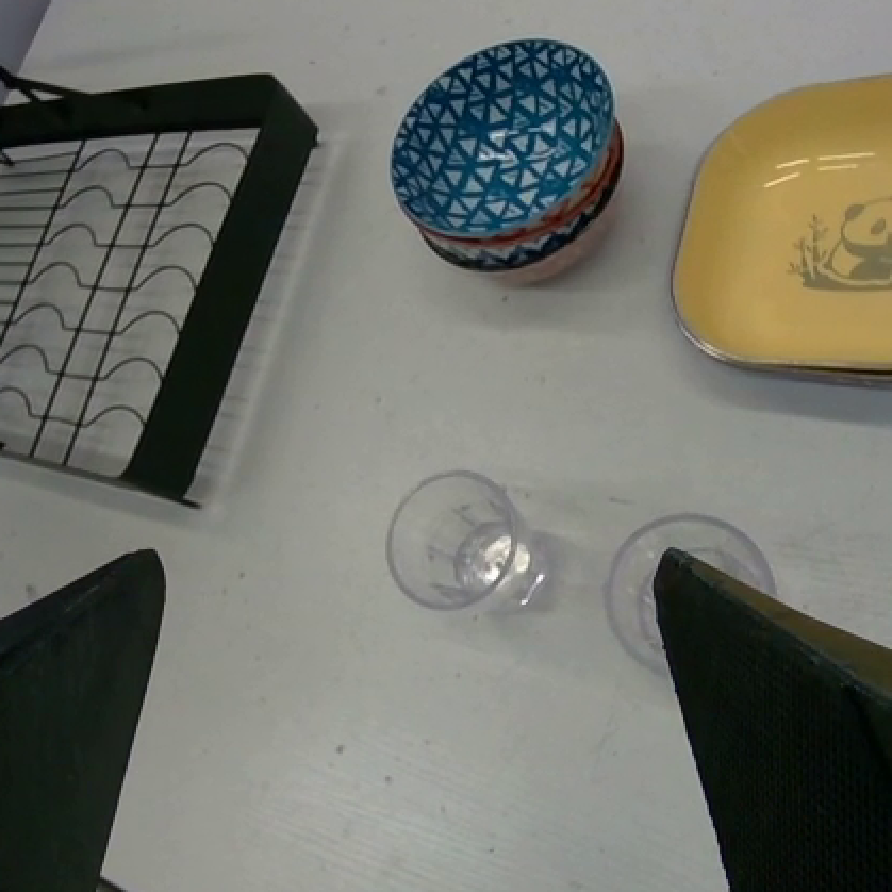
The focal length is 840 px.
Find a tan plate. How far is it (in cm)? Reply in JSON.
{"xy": [865, 230], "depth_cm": 38.7}
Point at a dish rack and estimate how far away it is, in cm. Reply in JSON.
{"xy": [56, 296], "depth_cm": 64.8}
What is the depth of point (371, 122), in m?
0.585
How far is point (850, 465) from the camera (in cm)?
37.3
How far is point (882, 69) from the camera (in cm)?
42.7
